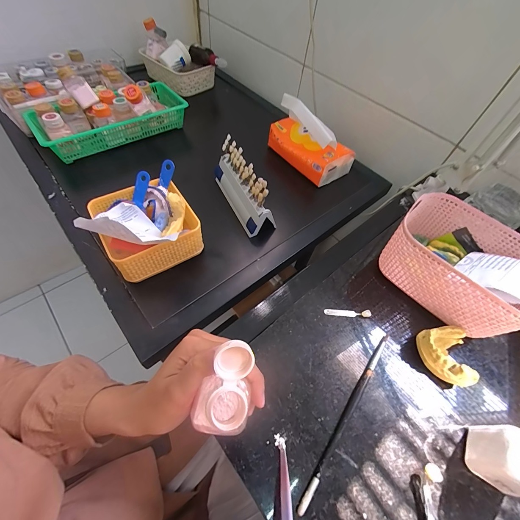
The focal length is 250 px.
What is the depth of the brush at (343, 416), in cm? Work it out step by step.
Edges: (384, 336), (297, 516)
True size across the line of sight: about 19.9 cm
Apparent size = sqrt((384 - 297)^2 + (516 - 336)^2) = 200 px
Distance from the camera = focal length * true size / apparent size = 250 * 19.9 / 200 = 24.9 cm
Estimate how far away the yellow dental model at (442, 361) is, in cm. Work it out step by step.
Edges: (439, 326), (459, 387)
True size across the line of sight: about 7.2 cm
Apparent size = sqrt((459 - 439)^2 + (387 - 326)^2) = 64 px
Distance from the camera = focal length * true size / apparent size = 250 * 7.2 / 64 = 28.1 cm
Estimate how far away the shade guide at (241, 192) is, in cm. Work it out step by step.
Edges: (223, 142), (275, 229)
True size across the line of sight: about 18.4 cm
Apparent size = sqrt((275 - 223)^2 + (229 - 142)^2) = 101 px
Distance from the camera = focal length * true size / apparent size = 250 * 18.4 / 101 = 45.5 cm
